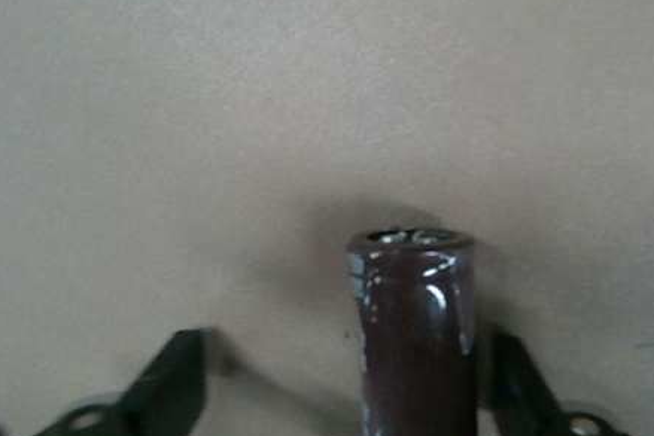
To grab the dark maroon electrolytic capacitor at x=416, y=372, do I steer left or right? Reply in plain English.
Answer: Right, no doubt.
